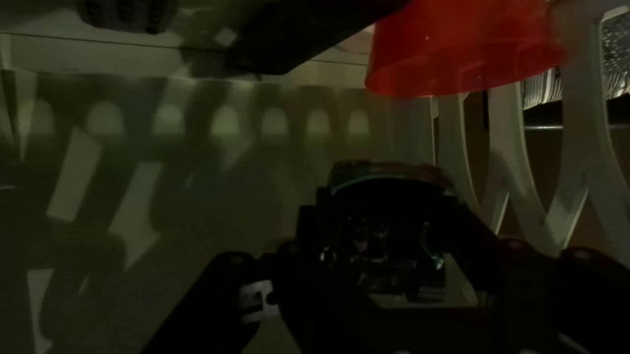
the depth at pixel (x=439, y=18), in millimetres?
190mm
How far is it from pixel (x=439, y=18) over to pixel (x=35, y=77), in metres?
0.274m
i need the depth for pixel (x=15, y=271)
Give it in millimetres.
250mm
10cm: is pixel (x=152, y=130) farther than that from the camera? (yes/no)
yes
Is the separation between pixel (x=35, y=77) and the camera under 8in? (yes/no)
no
